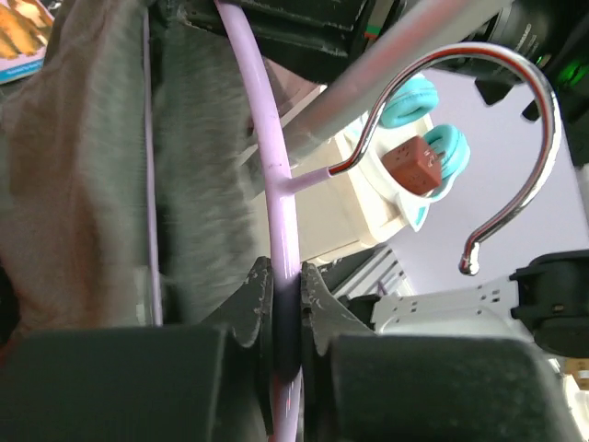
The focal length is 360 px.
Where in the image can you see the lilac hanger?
[277,166]

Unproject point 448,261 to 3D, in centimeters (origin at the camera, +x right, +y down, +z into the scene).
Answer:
(33.8, 8.1, 79.1)

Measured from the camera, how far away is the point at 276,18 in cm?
15.9

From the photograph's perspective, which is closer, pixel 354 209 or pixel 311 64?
pixel 311 64

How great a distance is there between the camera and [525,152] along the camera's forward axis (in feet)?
2.06

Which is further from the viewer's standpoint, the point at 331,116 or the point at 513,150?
the point at 513,150

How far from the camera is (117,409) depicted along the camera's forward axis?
3.0 centimetres

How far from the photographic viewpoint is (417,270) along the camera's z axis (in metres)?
0.85

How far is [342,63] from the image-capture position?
0.18m

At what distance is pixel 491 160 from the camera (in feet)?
2.18

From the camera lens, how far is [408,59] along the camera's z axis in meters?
0.14

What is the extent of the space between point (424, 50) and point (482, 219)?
0.66 metres

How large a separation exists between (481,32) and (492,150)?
0.54 meters

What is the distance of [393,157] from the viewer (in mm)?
472

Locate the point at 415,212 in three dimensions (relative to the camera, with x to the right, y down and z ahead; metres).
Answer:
(0.151, -0.015, 0.452)

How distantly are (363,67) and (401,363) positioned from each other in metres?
0.15

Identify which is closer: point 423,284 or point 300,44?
point 300,44

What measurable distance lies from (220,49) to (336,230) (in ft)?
0.96
